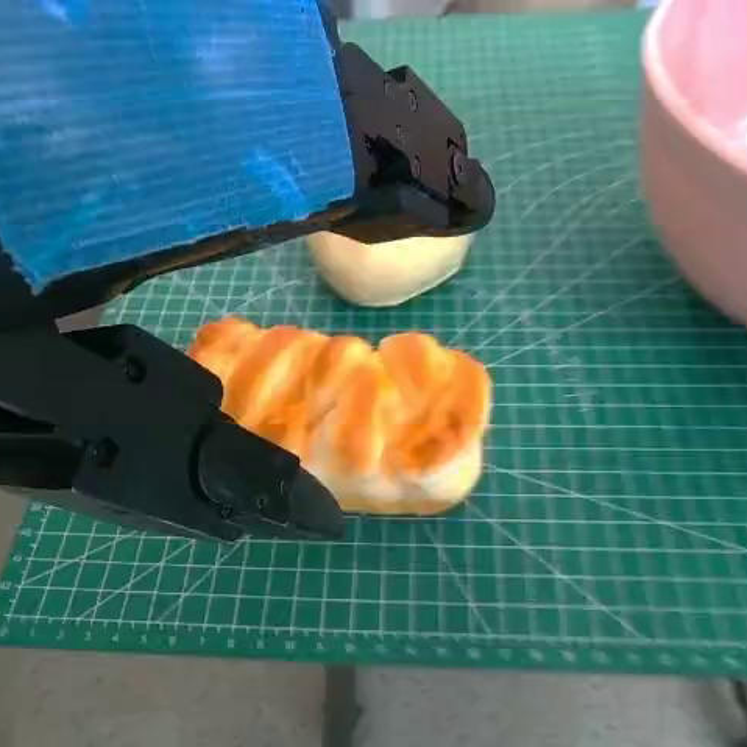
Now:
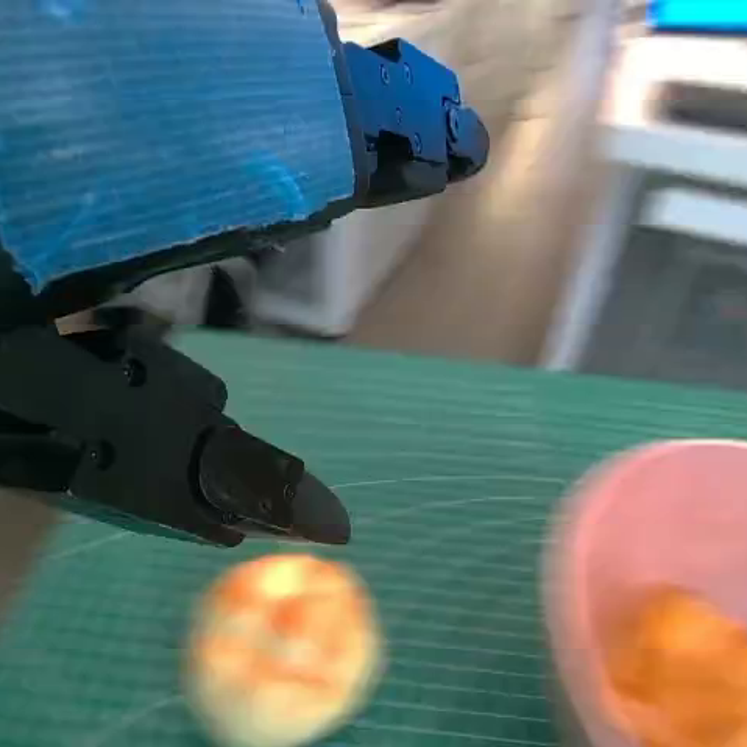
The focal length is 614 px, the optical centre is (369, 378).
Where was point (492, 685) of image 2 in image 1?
[591, 245]
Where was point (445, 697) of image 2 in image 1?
[547, 257]
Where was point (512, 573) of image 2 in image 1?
[601, 168]
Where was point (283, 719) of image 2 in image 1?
[405, 253]
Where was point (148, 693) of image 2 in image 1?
[279, 280]
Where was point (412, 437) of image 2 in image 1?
[487, 80]
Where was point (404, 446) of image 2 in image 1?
[480, 88]
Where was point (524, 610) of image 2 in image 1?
[617, 193]
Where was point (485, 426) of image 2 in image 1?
[561, 63]
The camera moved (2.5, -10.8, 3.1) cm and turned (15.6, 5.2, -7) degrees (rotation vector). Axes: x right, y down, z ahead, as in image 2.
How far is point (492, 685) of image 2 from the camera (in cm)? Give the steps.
Same point in image 1: (591, 245)
Lens distortion: small
Without the rotation = (591, 245) rotated by (-15.6, -5.2, 7) degrees = (531, 439)
Shift in y = 439 − 685 = -246 px
Pixels from centre = 439 − 378 = 61 px
Depth = (focal length × move down − pixels from centre × move ahead) / shift = (614 × (-10.8) − 61 × 3.1) / (-246) = (-6631.2 − 189.1) / (-246) = -6820.3 / (-246) = 27.7 cm
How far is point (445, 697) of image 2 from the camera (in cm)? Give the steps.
Same point in image 1: (547, 257)
Lens distortion: small
Without the rotation = (547, 257) rotated by (-15.6, -5.2, 7) degrees = (489, 445)
Shift in y = 445 − 697 = -252 px
Pixels from centre = 445 − 378 = 67 px
Depth = (focal length × move down − pixels from centre × move ahead) / shift = (614 × (-10.8) − 67 × 3.1) / (-252) = (-6631.2 − 207.7) / (-252) = -6838.9 / (-252) = 27.1 cm
